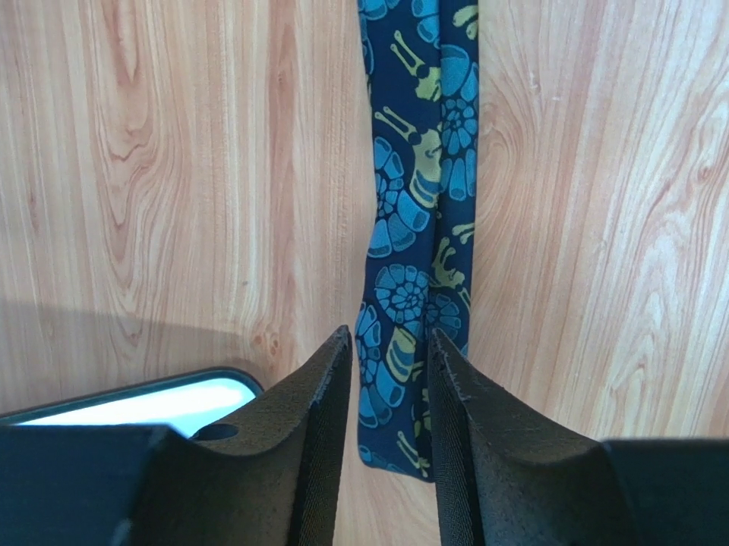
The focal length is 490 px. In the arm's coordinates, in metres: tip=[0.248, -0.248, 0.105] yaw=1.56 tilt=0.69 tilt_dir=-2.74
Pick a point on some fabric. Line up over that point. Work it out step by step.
Fabric: at (420, 32)
Where the gripper would land: (451, 273)
Offset right in the picture ≈ -0.016 m
Offset up in the picture ≈ 0.103 m
Picture right, in the arm's axes = (cos(yaw), sin(yaw)) = (cos(1.56), sin(1.56)) = (0.011, 1.000)
Picture up, in the arm's axes = (-sin(yaw), cos(yaw)) = (-1.000, 0.011)
Move = offset right × picture right + offset up × picture up = -0.016 × (0.011, 1.000) + 0.103 × (-1.000, 0.011) = (-0.103, -0.015) m
New position = tip + move = (0.248, -0.248) + (-0.103, -0.015) = (0.145, -0.263) m
Length of the move = √((-0.103)² + (-0.015)²) = 0.104 m
Lined up before the move (within 0.02 m)? 0.104 ≥ 0.02, so no
